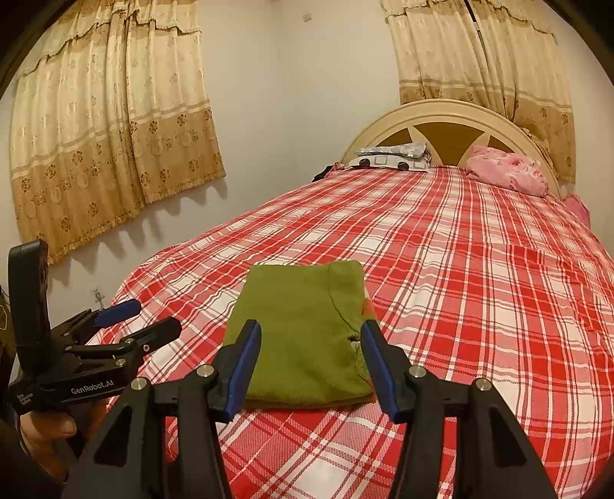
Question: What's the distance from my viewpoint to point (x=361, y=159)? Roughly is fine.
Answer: From the viewpoint of this photo, point (x=361, y=159) is 153 cm away.

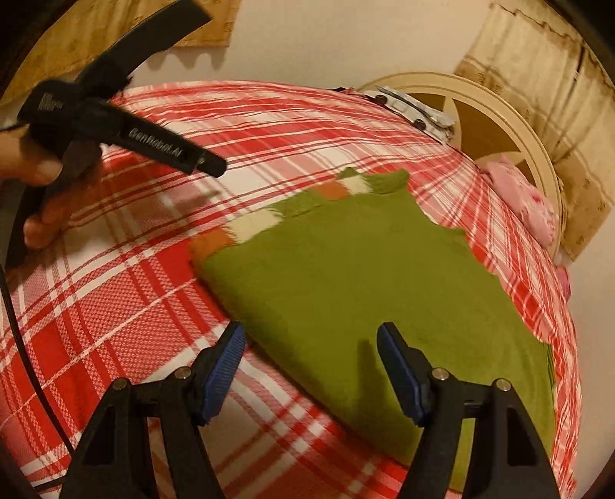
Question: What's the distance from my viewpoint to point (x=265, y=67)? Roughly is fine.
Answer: From the viewpoint of this photo, point (x=265, y=67) is 126 cm away.

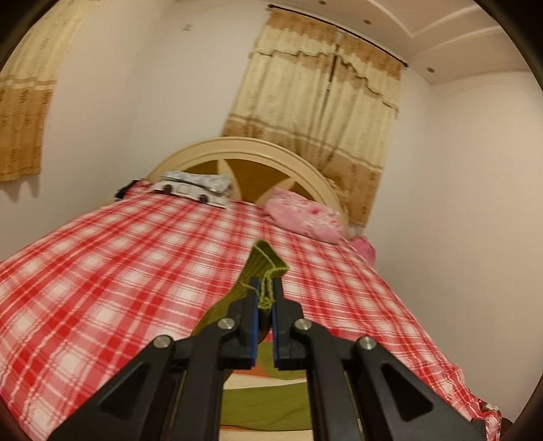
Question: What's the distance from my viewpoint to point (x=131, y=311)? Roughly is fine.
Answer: From the viewpoint of this photo, point (x=131, y=311) is 38 cm away.

